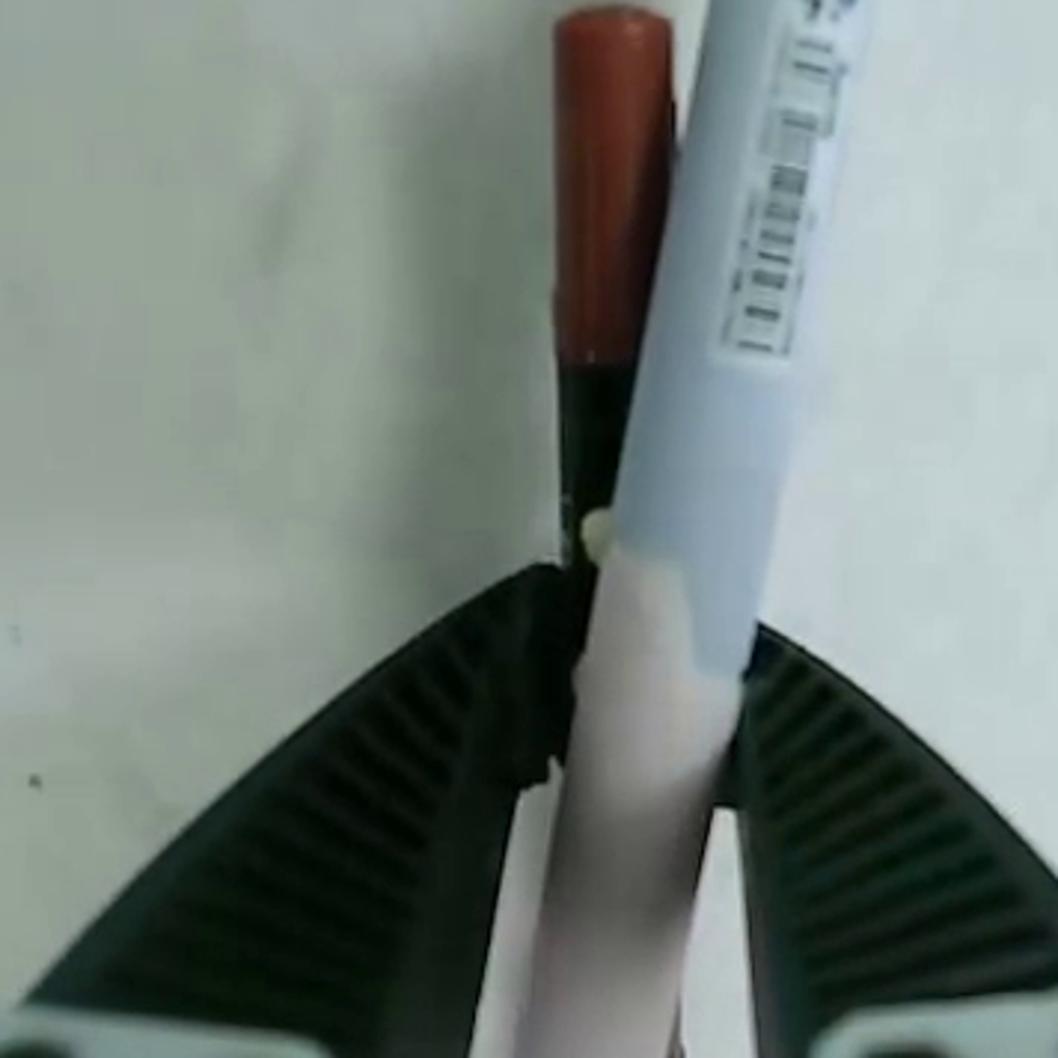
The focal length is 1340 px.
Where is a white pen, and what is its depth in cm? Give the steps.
Position in the image: (741, 203)
Edge pixels: (624, 452), (782, 484)
Size in pixels = sqrt((782 - 624)^2 + (484 - 452)^2) = 161 px
Actual size: about 1.3 cm
Distance = focal length * actual size / size in pixels = 1340 * 1.3 / 161 = 10.8 cm
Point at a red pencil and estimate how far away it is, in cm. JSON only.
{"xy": [613, 147], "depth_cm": 11.0}
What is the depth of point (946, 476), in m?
0.146
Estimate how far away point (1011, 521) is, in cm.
14.9
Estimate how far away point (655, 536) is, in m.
0.109
